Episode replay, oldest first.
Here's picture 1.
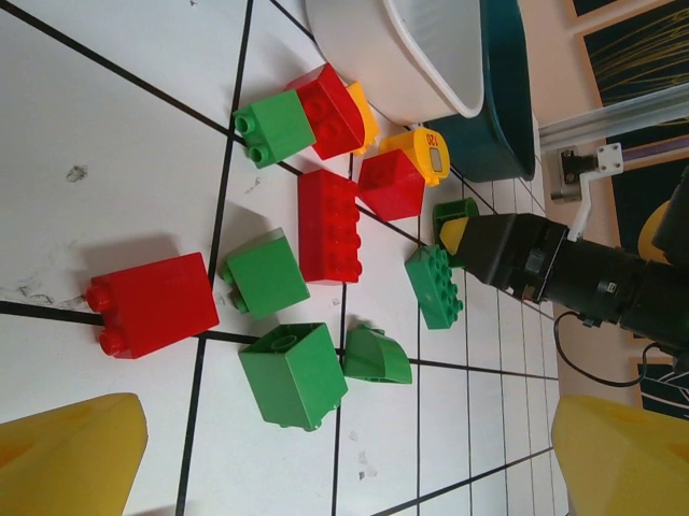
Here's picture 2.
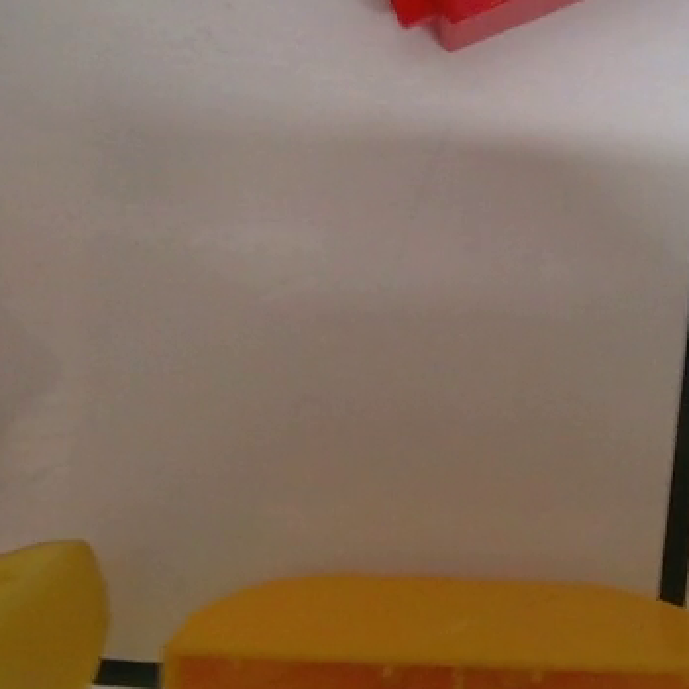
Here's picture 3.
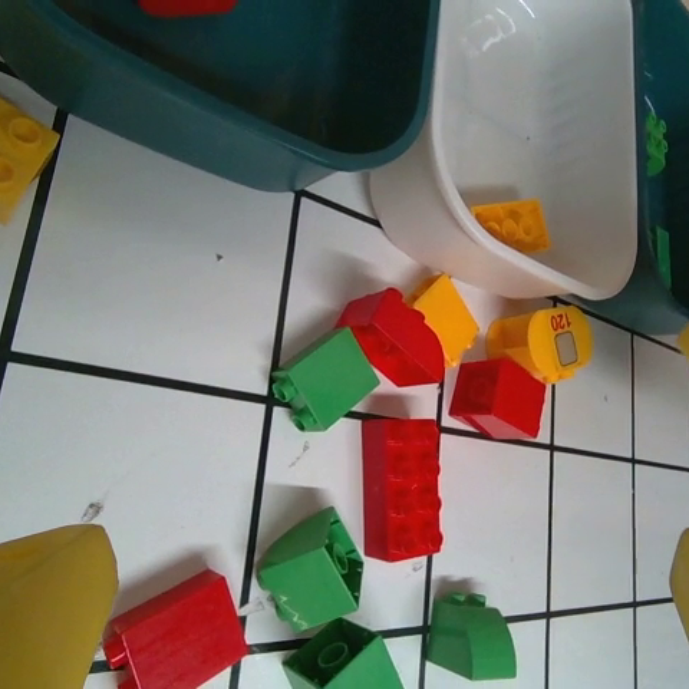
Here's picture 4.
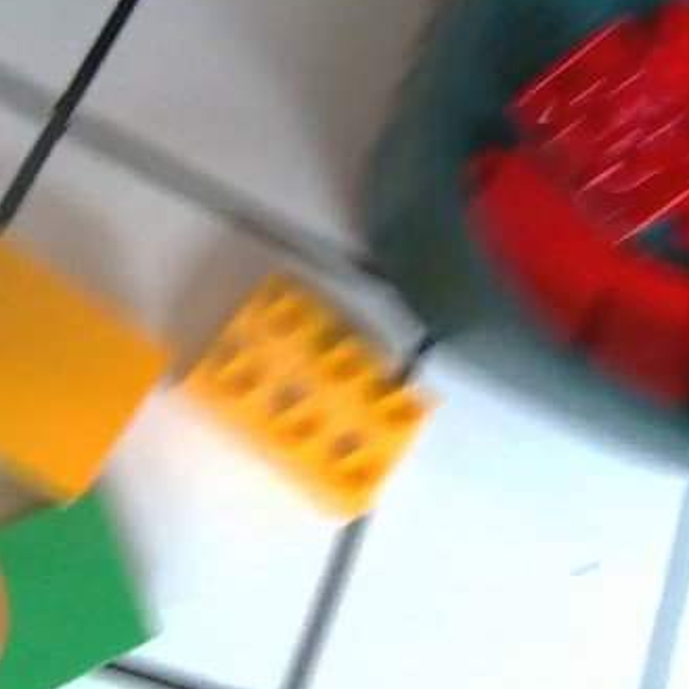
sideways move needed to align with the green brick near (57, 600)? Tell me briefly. Just about 65 millimetres left.
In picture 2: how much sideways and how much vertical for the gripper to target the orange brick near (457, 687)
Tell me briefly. Approximately 2 millimetres right and 0 millimetres down.
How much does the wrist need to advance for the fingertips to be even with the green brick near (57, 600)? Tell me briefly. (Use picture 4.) The green brick near (57, 600): 41 millimetres.
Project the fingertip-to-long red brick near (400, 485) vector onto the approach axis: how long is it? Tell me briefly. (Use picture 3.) Around 137 millimetres to go.
